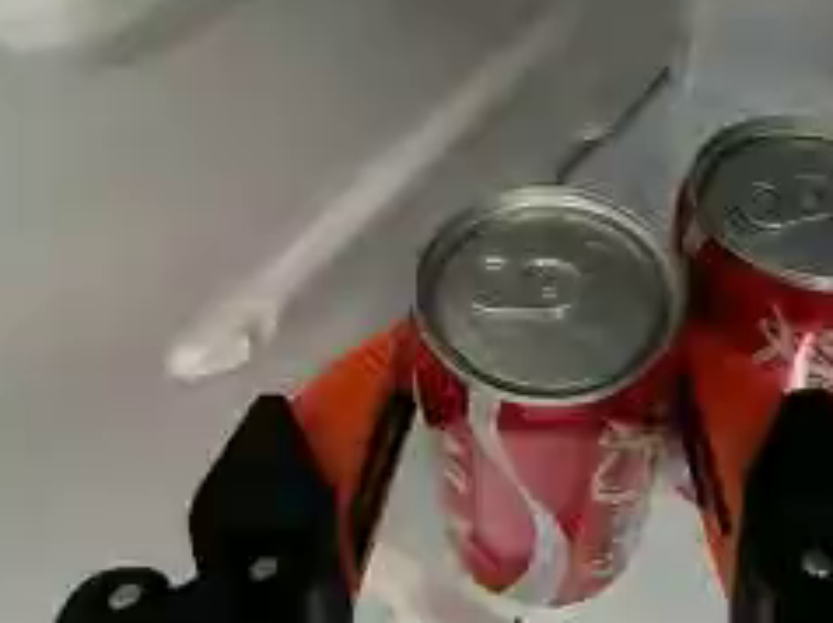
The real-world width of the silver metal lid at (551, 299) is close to 1.9 in.
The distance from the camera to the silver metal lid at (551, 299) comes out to 6.5 in.
